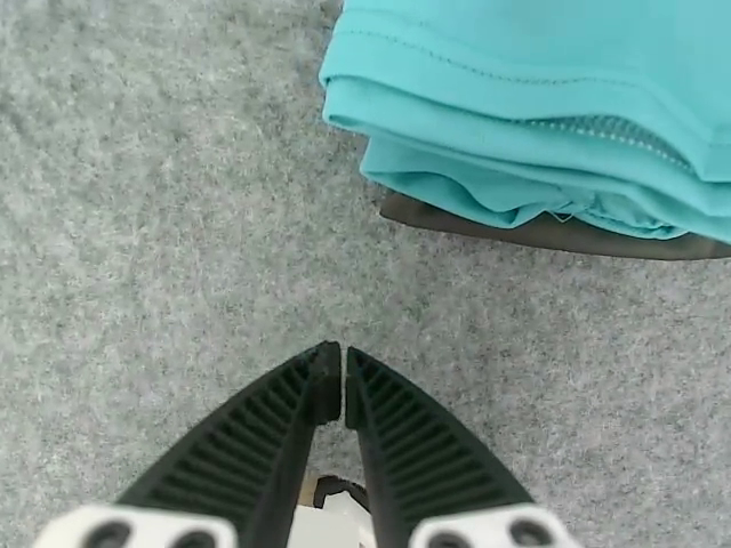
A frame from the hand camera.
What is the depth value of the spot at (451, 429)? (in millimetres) About 100 millimetres.
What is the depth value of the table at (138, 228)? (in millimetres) About 197 millimetres.
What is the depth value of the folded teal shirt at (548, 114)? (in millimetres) About 133 millimetres.
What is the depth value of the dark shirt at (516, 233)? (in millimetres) About 173 millimetres.
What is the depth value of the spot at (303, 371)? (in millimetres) About 122 millimetres.
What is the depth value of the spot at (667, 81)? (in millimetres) About 135 millimetres.
